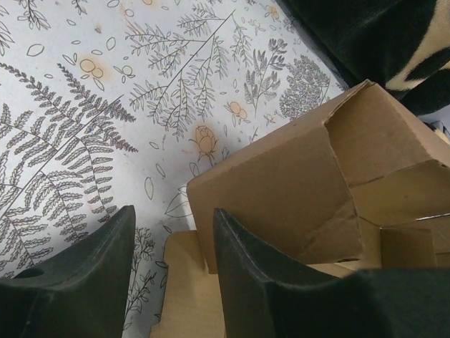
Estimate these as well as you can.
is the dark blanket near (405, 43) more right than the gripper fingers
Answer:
yes
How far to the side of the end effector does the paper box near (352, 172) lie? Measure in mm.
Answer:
right by 75 mm
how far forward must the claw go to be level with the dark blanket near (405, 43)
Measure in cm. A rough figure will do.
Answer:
19 cm
